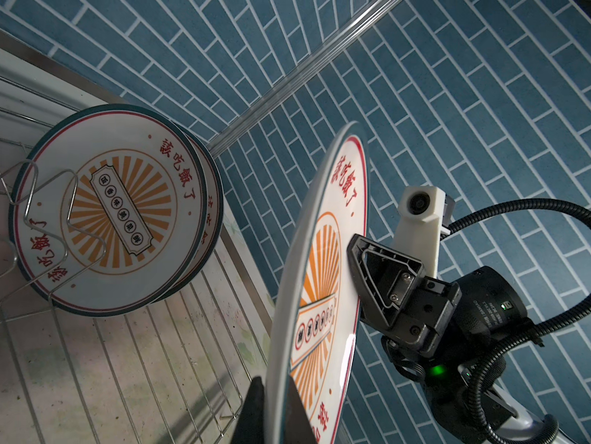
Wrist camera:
1. Roughly how much farther back than the point at <10, 377> is the point at <14, 200>?
The point at <14, 200> is farther by 0.043 meters.
2. Give an estimate of the distance between the point at <10, 377> and the point at <73, 206>.
Roughly 0.138 meters in a straight line.
3. I'd like to know which is nearer the camera: the point at <205, 85> or the point at <424, 287>.
The nearer one is the point at <424, 287>.
4. In this picture, how far from the camera is the point at <327, 105>?
Close to 0.726 meters.
5. In this picture, how far from the camera is the point at <526, 385>?
Approximately 0.556 meters.
